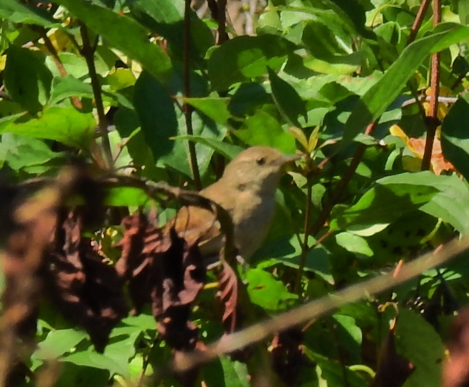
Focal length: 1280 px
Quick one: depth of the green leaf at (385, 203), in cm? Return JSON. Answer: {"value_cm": 51.6}
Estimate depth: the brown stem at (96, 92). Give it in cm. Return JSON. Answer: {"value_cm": 55.8}
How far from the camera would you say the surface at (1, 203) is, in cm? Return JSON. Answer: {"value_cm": 36.1}
